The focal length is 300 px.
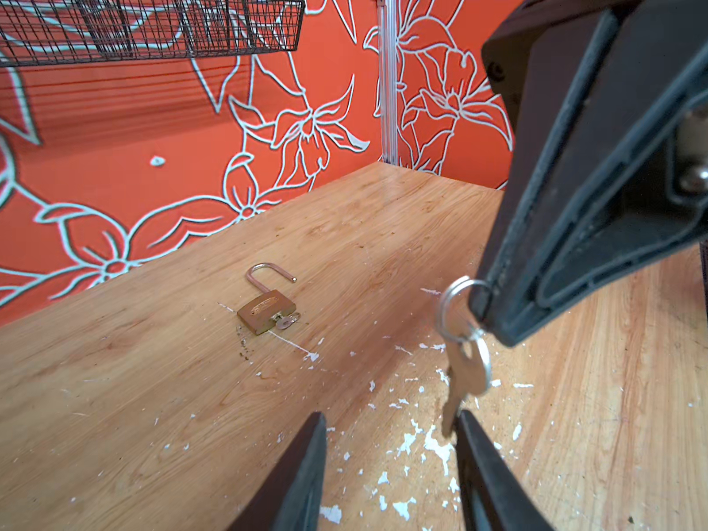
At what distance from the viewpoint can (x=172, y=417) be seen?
313 millimetres

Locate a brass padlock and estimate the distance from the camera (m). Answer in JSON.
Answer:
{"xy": [266, 312], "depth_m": 0.390}

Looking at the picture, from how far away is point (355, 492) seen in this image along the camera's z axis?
0.240m

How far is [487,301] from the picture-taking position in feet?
0.234

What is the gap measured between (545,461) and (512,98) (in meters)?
0.264

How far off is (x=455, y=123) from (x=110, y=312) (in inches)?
30.11

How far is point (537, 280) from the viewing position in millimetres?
69

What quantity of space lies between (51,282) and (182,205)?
7.88 inches

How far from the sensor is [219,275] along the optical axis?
1.599 ft

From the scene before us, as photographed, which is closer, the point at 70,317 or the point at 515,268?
the point at 515,268

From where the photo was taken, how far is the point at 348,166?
0.819 m

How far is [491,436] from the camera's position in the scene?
0.254 meters

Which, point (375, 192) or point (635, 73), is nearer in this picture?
point (635, 73)

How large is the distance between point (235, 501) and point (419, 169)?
81.7 cm

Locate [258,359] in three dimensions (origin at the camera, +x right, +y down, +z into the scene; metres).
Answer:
(-0.105, 0.098, 0.354)

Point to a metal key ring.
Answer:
(455, 312)

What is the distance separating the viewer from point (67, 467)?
0.290 m

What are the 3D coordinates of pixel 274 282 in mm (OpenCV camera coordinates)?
(-114, 23, 460)

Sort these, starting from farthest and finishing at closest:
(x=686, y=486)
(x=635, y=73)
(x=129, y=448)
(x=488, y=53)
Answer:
1. (x=129, y=448)
2. (x=686, y=486)
3. (x=488, y=53)
4. (x=635, y=73)
